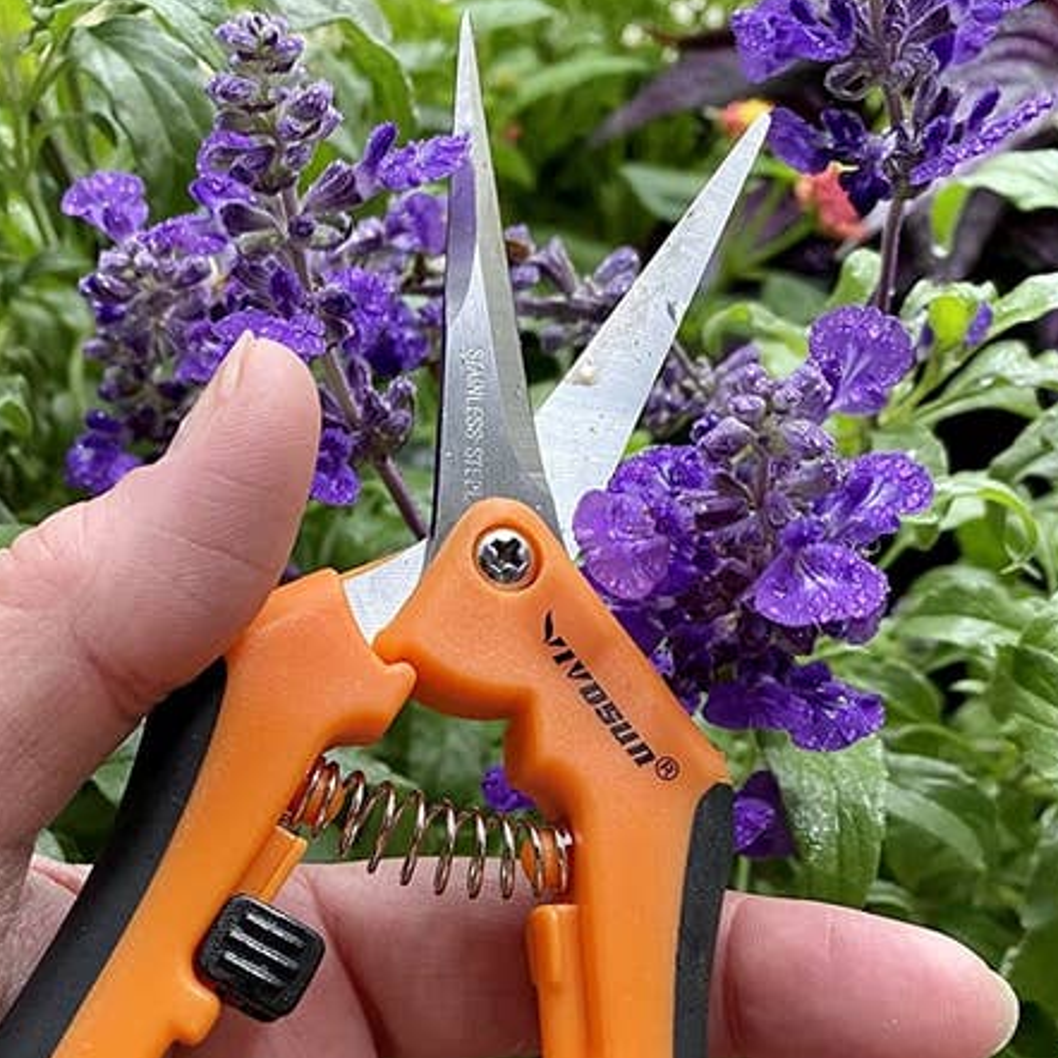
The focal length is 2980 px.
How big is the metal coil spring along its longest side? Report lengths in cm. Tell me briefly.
Around 2.6 cm, longest side.

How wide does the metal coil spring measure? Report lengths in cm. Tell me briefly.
0.8 cm or so.

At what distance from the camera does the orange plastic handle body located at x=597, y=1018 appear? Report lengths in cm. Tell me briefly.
The depth is 26.9 cm.

